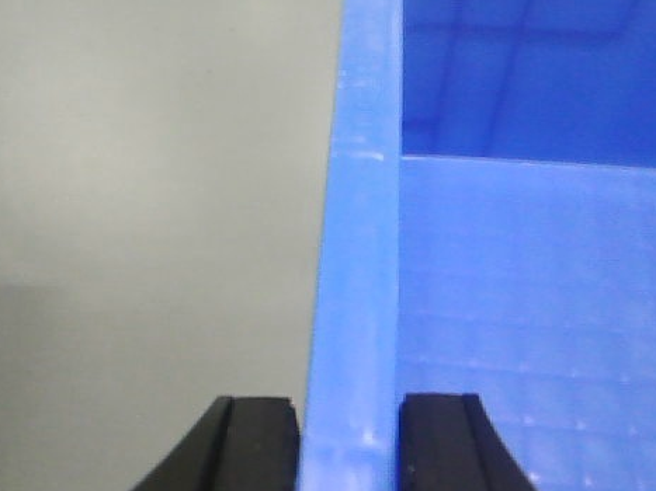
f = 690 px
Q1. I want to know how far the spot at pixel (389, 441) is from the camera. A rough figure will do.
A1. 11 centimetres

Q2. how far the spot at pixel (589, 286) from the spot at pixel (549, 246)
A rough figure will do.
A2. 3 centimetres

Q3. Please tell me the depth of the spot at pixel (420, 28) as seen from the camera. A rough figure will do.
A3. 28 centimetres

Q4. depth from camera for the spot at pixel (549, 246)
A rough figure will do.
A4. 33 centimetres

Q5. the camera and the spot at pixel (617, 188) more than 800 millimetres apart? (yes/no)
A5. no

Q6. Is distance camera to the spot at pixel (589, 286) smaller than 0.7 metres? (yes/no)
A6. yes

